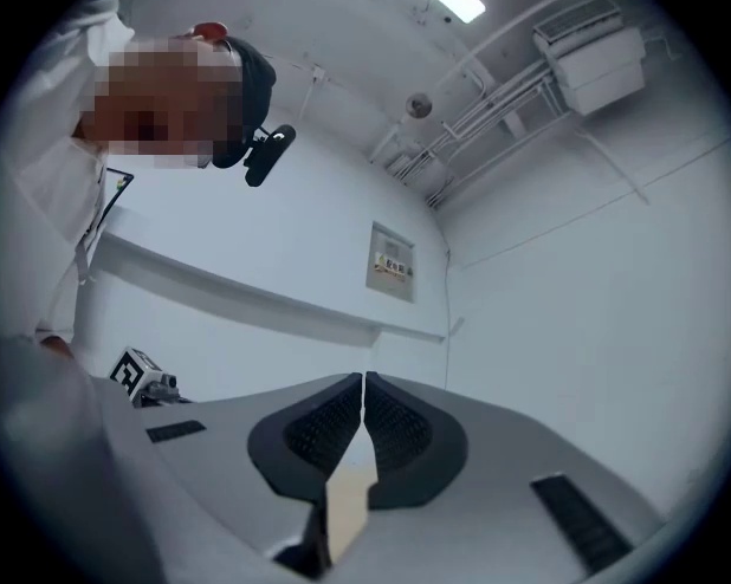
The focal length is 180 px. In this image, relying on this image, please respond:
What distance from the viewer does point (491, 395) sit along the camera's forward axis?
1.079 m

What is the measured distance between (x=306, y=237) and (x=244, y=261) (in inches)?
14.90

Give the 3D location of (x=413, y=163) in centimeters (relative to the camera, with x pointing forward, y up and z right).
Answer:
(162.1, 137.6, 51.4)

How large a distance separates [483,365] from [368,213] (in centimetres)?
153.0

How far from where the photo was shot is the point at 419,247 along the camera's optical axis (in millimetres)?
1613

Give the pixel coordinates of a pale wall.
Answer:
[545, 283]

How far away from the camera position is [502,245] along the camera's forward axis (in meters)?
1.320

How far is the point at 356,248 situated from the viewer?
1178 millimetres

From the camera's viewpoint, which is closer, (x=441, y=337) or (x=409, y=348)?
(x=409, y=348)

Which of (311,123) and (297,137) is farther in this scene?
(311,123)

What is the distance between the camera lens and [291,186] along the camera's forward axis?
101.1cm

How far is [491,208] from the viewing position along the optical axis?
1.456m

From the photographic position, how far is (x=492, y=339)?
1.219 meters

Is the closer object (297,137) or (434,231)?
(297,137)

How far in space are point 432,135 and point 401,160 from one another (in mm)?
406

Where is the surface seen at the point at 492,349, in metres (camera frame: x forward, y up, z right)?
(1.195, -0.458, 0.994)

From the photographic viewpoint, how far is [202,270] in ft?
2.089

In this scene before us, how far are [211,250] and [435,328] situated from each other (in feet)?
5.239
